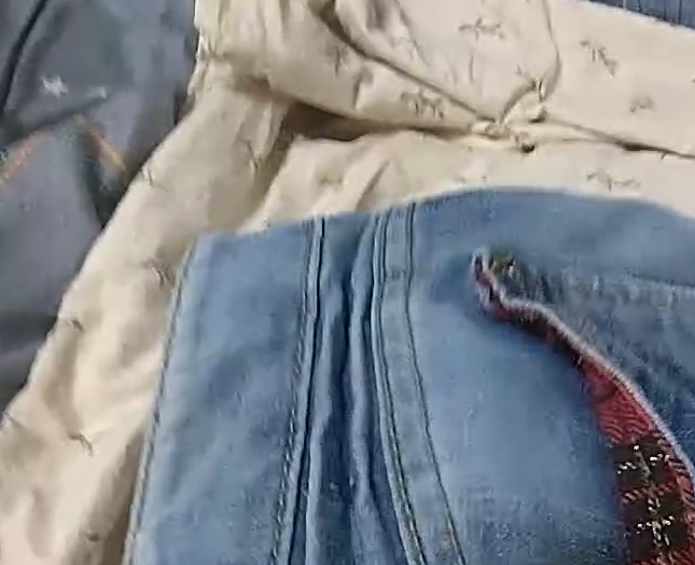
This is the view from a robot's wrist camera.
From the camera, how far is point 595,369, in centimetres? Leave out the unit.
13.6
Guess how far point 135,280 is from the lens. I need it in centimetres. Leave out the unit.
24.4
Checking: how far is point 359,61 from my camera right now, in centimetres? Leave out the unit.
32.1
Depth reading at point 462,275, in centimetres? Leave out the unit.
16.3
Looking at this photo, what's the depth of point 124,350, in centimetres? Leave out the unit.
23.3
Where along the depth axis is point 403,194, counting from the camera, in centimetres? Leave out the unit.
29.5
